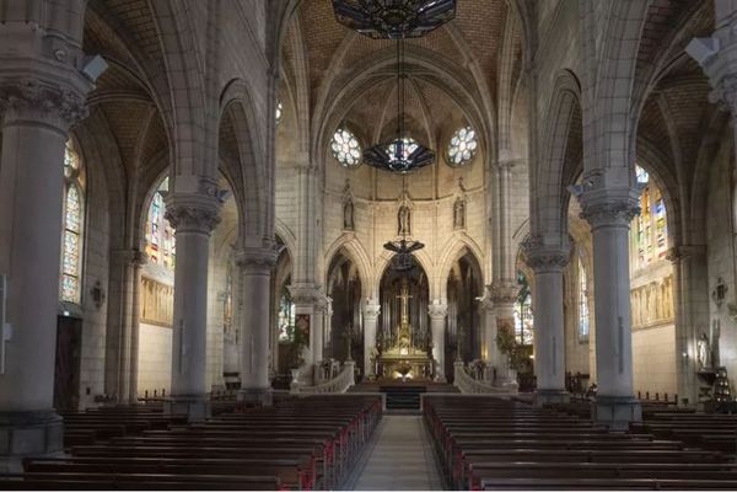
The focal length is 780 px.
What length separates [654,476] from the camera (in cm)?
731

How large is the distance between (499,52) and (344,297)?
22449 mm

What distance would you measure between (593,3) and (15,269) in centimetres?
1402

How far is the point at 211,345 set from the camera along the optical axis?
3869 centimetres

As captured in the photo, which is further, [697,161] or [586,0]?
[697,161]

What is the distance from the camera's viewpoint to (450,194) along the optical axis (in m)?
46.6

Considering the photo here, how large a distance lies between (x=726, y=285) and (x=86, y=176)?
2139 centimetres

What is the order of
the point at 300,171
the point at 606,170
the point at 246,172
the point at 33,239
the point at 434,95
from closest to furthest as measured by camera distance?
the point at 33,239 < the point at 606,170 < the point at 246,172 < the point at 300,171 < the point at 434,95

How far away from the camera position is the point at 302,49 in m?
38.0

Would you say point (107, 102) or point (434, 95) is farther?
point (434, 95)

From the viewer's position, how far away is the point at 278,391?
121 ft

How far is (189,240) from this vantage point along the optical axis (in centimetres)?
1780

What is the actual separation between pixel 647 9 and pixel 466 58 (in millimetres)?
23041

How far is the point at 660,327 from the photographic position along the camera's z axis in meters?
30.9

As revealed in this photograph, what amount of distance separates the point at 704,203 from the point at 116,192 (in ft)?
68.5

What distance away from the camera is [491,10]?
36.7 metres

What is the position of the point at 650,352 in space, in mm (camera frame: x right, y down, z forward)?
(11605, 4374, 32031)

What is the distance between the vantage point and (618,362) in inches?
661

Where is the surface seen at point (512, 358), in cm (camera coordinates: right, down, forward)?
(690, 538, 3722)

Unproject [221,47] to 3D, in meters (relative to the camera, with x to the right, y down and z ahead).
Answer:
(-3.71, -5.02, 19.69)

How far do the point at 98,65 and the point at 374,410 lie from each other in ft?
49.7

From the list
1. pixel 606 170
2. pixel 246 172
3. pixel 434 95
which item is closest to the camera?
pixel 606 170

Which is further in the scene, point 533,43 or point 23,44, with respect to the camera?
point 533,43
